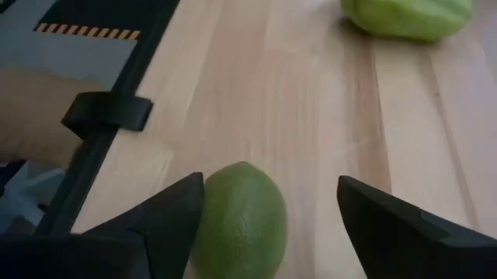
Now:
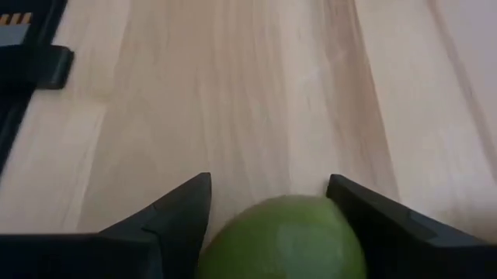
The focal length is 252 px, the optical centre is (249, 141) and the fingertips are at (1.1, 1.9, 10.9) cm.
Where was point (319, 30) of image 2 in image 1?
[349, 118]
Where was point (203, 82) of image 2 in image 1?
[253, 146]
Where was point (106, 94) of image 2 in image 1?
[175, 141]
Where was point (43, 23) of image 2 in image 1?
[128, 76]
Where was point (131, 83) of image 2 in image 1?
[196, 136]
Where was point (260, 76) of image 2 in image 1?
[299, 148]
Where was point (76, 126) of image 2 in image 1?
[149, 164]
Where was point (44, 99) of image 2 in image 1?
[126, 137]
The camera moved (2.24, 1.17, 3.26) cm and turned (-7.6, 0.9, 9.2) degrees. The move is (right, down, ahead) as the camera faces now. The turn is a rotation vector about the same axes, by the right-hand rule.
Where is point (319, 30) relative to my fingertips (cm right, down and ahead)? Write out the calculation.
In image 1: (349, 118)
Lens distortion: small
With the camera's turn undone = (349, 118) rotated by (7.6, -0.9, -9.2) degrees = (339, 68)
Parallax in y = 68 - 30 = 38 px
Pixels from centre = 68 - 141 = -73 px
Depth = (focal length * move down - pixels from centre * move ahead) / parallax = (252 * 1.17 - (-73) * 3.26) / 38 = (294.84 - (-237.98)) / 38 = 532.82 / 38 = 14.0 cm
Right of the camera = (x - centre x) * depth / focal length = (319 - 249) * 14.0 / 252 = 3.9 cm
Down from the camera = (y - centre y) * depth / focal length = (30 - 141) * 14.0 / 252 = -6.2 cm
Offset = (right, down, depth) - fingertips = (3.9, -6.2, 14.0) - (1.1, 1.9, 10.9) = (2.8, -8.1, 3.1) cm
Would closing now pinch that exact spot? no
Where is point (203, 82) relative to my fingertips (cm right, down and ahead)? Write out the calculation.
In image 1: (253, 146)
Lens distortion: small
With the camera's turn undone = (253, 146) rotated by (7.6, -0.9, -9.2) degrees = (247, 112)
Parallax in x = 247 - 203 = 44 px
Pixels from centre = 247 - 249 = -2 px
Depth = (focal length * move right - pixels from centre * move ahead) / parallax = (252 * 2.24 - (-2) * 3.26) / 44 = (564.48 - (-6.52)) / 44 = 571 / 44 = 13.0 cm
Right of the camera = (x - centre x) * depth / focal length = (203 - 249) * 13.0 / 252 = -2.4 cm
Down from the camera = (y - centre y) * depth / focal length = (82 - 141) * 13.0 / 252 = -3.0 cm
Offset = (right, down, depth) - fingertips = (-2.4, -3.0, 13.0) - (1.1, 1.9, 10.9) = (-3.5, -4.9, 2.1) cm
Would closing now pinch that exact spot? no
